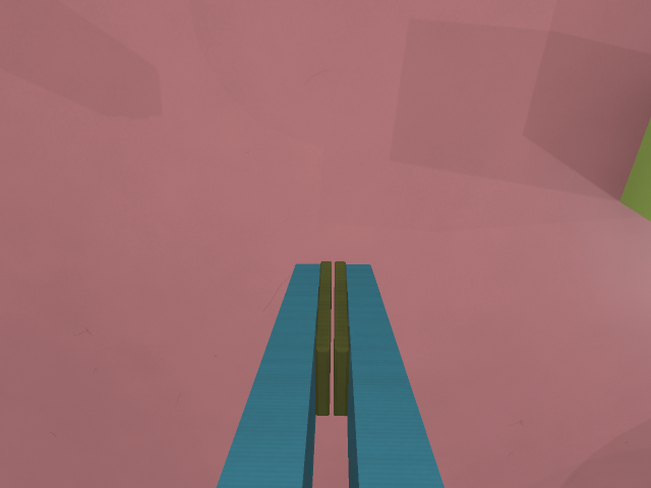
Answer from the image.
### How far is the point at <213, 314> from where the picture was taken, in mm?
176 mm

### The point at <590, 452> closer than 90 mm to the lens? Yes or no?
no

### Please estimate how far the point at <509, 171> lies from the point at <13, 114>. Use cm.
15.5 cm

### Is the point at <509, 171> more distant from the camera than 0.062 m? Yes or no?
yes

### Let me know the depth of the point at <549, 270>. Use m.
0.167 m

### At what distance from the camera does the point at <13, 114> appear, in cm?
14.4 cm

